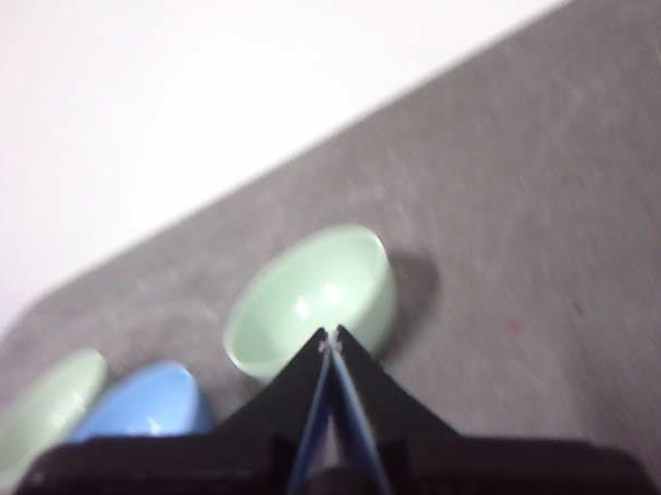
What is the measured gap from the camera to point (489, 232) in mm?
389

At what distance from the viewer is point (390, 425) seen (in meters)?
0.082

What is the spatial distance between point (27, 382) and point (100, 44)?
0.497 metres

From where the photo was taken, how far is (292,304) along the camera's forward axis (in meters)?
0.393

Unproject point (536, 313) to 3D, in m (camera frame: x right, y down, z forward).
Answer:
(0.126, 0.040, 0.305)

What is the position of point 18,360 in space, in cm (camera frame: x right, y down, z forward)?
(-49.5, 18.0, 79.1)

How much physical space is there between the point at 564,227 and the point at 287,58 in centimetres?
51.2

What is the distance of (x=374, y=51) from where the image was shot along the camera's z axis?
2.321 feet

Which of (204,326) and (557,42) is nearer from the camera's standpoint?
(204,326)

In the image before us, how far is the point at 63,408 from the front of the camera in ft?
1.692

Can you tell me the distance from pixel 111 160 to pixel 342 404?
84.6 cm

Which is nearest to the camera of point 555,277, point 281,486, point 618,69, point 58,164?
point 281,486

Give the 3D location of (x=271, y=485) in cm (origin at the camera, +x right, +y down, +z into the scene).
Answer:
(-0.7, 2.7, 5.7)

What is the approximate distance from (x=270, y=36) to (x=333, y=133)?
16.8 cm

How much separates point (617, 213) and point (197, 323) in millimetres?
416

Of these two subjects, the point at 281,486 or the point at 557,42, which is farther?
the point at 557,42

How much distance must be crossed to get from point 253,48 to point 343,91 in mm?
144

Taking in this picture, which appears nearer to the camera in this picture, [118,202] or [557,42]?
[557,42]

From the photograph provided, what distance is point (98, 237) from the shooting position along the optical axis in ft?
3.058

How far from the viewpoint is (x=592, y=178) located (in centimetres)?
36.9

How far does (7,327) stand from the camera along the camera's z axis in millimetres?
1071

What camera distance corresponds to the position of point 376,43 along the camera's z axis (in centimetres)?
70.1

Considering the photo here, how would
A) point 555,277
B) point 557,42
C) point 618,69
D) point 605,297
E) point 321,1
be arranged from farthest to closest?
1. point 321,1
2. point 557,42
3. point 618,69
4. point 555,277
5. point 605,297
